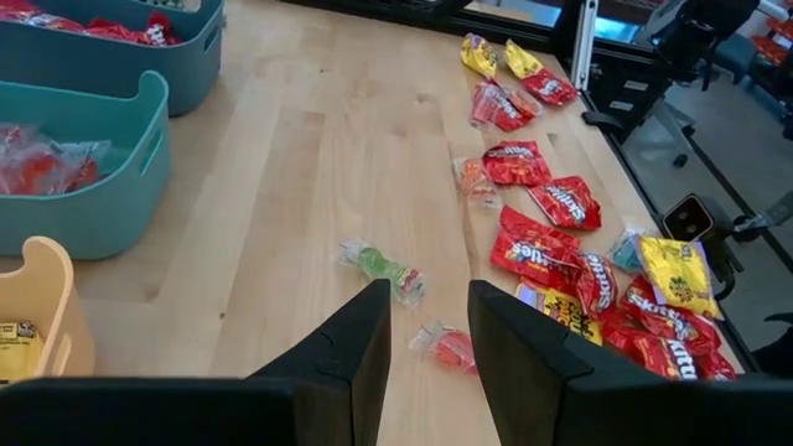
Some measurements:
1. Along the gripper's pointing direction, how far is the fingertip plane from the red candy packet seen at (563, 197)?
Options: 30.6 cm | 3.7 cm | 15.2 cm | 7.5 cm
30.6 cm
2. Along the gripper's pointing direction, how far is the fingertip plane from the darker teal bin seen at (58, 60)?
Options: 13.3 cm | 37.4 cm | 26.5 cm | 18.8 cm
26.5 cm
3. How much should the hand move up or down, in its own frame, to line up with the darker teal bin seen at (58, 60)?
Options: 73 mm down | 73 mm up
73 mm up
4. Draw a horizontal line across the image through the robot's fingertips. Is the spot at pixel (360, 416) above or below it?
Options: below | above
below
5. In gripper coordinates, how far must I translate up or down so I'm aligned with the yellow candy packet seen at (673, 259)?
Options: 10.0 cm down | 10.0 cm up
10.0 cm down
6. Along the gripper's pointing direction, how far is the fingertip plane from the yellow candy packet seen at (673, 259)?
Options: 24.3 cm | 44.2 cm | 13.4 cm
24.3 cm
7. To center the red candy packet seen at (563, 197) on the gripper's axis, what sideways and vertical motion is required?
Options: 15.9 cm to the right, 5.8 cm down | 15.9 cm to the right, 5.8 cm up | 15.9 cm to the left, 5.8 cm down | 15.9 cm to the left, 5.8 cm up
15.9 cm to the right, 5.8 cm down
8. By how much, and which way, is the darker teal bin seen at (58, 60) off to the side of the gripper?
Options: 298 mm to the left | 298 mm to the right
298 mm to the left
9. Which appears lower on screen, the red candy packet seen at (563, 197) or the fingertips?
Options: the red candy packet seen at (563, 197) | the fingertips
the fingertips
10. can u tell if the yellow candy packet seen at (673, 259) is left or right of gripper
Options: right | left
right
